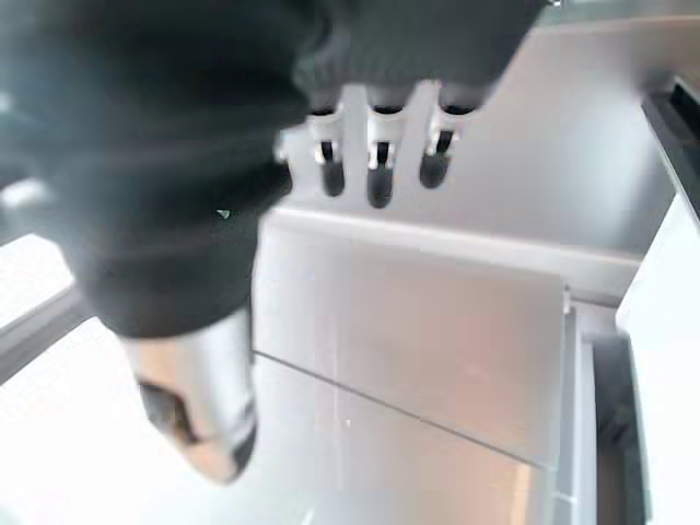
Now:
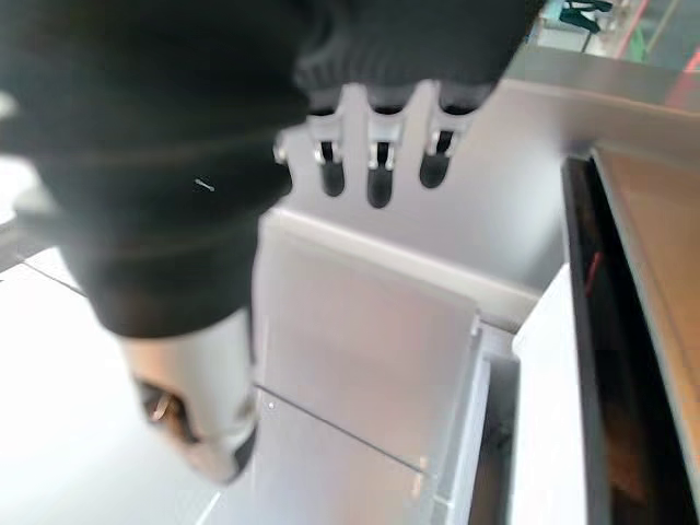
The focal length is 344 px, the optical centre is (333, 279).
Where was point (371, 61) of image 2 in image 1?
on the gripper
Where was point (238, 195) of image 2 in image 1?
on the gripper
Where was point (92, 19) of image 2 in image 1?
on the gripper
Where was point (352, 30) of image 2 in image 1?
on the gripper
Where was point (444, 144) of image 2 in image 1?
on the gripper
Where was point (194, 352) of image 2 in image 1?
on the gripper
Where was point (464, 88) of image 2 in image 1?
on the gripper
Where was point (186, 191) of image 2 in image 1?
on the gripper
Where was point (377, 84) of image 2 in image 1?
on the gripper
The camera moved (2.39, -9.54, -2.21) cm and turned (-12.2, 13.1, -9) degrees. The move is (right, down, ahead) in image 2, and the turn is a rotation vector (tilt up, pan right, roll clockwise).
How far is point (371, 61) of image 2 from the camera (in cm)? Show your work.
In image 1: it moves with the camera, so can't triangulate
Depth ≈ 8.1 cm
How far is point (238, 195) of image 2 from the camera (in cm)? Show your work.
In image 1: it moves with the camera, so can't triangulate
Depth ≈ 6.6 cm
